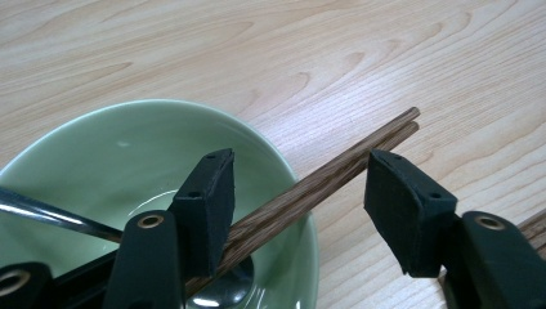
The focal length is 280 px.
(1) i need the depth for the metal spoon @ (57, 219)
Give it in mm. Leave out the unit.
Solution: 105
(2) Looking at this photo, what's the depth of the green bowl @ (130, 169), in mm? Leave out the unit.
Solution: 134
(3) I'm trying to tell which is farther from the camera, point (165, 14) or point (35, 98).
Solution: point (165, 14)
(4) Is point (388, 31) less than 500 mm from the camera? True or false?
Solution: True
